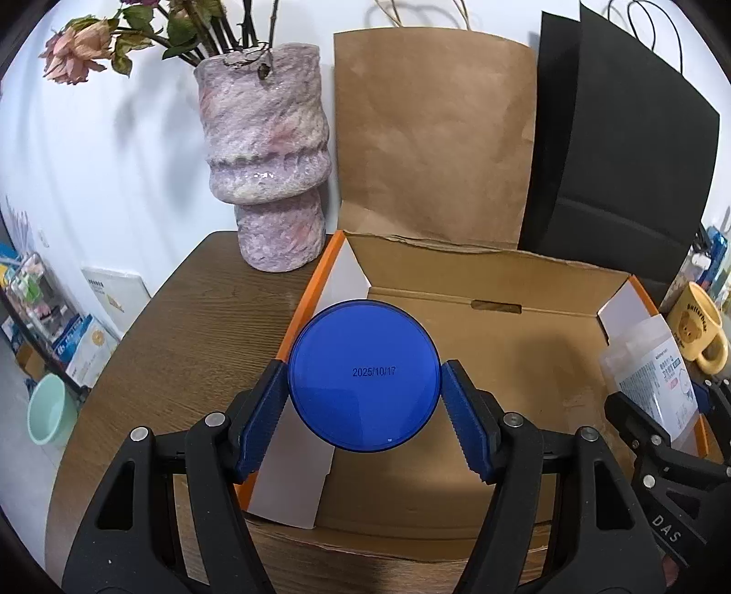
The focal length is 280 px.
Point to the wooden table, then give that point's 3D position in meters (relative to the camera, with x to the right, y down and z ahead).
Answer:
(182,347), at (-0.174, 0.056, 0.227)

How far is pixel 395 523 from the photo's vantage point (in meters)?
0.13

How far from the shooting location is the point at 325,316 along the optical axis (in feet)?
0.38

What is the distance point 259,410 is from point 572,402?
24.4 cm

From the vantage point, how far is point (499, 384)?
202 millimetres

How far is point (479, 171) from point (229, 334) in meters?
0.28

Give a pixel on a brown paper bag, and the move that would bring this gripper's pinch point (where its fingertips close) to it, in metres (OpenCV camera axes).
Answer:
(434, 137), offset (0.066, -0.175, 0.097)

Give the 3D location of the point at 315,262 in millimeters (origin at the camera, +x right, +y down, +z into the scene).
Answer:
(-56, -32, 324)

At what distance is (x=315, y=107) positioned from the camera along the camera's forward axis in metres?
0.21

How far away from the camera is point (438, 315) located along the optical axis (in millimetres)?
258

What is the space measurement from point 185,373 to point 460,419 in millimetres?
229

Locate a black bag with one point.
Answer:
(621, 151)

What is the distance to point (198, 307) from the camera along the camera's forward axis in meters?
0.27

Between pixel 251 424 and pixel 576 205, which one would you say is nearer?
pixel 251 424

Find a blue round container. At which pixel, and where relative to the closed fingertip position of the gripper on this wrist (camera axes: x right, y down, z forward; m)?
(365, 374), offset (0.001, -0.002, -0.025)

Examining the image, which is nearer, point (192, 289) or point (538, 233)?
point (538, 233)

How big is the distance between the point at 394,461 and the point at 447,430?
0.04 m

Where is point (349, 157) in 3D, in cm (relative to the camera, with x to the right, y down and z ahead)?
(-1.4, -13.7, 27.1)

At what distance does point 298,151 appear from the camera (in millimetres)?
221

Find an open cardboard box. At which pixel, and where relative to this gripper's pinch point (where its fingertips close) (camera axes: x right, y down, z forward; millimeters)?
(502, 365), offset (120, 30, 84)

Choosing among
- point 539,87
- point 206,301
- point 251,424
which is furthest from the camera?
point 206,301

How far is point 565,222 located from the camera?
20.7cm
